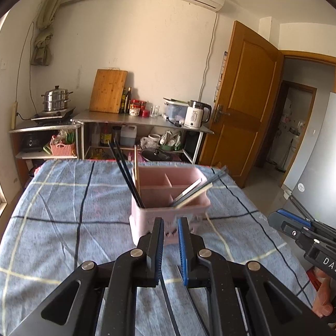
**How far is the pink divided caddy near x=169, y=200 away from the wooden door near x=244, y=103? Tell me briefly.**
About 60.1in, straight-line.

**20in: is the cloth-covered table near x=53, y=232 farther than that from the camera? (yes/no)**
No.

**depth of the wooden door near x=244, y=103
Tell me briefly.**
Estimated at 55.2in.

